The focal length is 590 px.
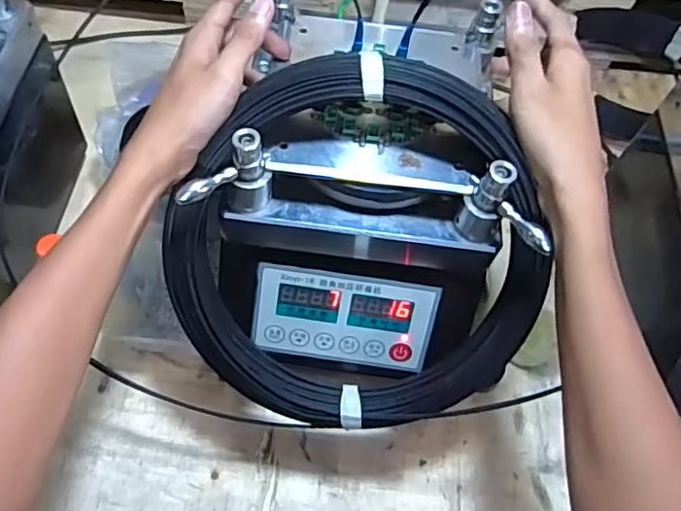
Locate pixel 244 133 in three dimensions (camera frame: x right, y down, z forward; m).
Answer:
(-0.066, -0.083, 0.401)

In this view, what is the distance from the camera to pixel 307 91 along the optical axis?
0.41 metres

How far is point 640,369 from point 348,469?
0.32m

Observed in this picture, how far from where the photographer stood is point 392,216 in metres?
0.46

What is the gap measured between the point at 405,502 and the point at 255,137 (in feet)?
1.27

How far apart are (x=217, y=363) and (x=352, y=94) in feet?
0.77

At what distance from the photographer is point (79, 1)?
1.00 m

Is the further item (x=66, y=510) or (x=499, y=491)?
(x=499, y=491)

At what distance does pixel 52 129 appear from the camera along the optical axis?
73.9 cm

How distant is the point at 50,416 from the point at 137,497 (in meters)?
0.26

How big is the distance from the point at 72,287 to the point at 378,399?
269 mm

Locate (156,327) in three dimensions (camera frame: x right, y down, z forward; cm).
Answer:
(-20.0, 7.9, 63.1)

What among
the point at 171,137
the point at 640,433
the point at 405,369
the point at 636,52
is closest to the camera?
the point at 640,433

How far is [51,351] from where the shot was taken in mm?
330

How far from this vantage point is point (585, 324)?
1.227 ft

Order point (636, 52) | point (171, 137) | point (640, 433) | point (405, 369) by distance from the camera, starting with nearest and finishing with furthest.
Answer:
1. point (640, 433)
2. point (171, 137)
3. point (405, 369)
4. point (636, 52)

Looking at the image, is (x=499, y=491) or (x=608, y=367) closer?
(x=608, y=367)

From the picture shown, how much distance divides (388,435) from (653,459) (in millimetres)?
300

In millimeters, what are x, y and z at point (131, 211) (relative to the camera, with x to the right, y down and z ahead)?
(-135, -29, 374)

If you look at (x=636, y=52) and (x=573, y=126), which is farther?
(x=636, y=52)

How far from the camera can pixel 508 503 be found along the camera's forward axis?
594 millimetres

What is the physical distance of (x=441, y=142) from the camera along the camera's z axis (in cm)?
44.9

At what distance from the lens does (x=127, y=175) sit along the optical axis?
37.3 centimetres
